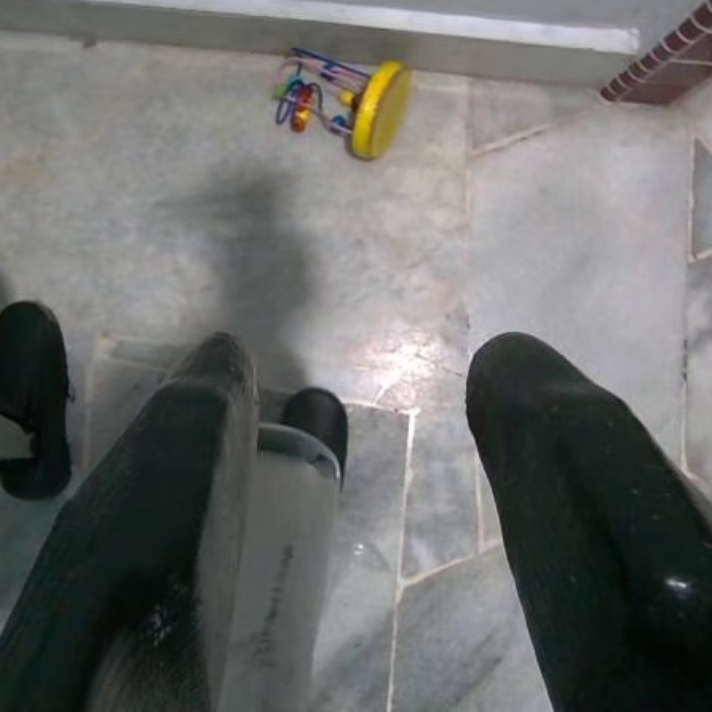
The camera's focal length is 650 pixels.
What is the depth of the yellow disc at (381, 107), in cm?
56.4
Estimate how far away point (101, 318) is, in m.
0.67
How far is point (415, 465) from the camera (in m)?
0.65
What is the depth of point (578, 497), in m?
0.06
